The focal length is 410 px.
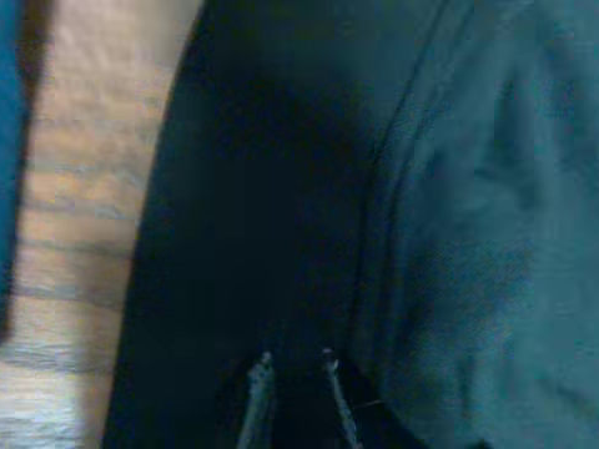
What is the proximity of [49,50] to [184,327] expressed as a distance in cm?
8.1

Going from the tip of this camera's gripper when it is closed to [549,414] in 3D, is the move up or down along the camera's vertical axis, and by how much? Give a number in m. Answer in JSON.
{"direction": "down", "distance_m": 0.028}

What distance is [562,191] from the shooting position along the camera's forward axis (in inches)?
5.62

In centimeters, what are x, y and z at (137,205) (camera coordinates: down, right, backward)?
(-0.5, -4.3, -10.7)

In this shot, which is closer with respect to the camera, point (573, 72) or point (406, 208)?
point (406, 208)

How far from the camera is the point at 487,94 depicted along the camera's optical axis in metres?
0.138

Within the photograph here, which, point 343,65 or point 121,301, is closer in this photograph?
point 121,301

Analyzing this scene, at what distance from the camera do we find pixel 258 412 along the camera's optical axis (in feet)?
0.212

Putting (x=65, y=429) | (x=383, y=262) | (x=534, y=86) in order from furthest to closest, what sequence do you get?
(x=534, y=86) → (x=383, y=262) → (x=65, y=429)

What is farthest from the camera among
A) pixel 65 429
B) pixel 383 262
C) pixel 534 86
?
pixel 534 86

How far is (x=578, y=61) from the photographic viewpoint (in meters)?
0.149

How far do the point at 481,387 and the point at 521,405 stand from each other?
0.054 feet

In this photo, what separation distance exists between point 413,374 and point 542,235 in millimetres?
66

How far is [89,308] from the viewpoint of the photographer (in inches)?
3.98

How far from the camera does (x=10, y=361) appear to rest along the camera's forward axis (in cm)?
9.6

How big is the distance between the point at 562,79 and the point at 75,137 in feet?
0.534

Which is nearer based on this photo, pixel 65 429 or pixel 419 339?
pixel 65 429

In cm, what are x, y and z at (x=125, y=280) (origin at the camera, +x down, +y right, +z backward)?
(1.4, -4.5, -10.4)

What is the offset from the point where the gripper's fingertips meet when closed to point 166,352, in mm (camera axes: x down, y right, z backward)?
(-1, -33, -9)

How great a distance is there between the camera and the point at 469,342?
126mm

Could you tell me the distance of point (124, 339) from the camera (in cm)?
10.2

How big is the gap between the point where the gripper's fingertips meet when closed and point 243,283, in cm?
2.7

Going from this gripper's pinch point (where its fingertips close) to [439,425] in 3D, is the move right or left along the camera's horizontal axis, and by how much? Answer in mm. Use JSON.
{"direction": "right", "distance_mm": 44}

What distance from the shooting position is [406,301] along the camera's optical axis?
123 millimetres

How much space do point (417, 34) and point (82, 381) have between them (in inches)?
5.53

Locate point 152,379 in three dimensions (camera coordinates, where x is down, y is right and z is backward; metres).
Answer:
(0.039, -0.037, -0.102)
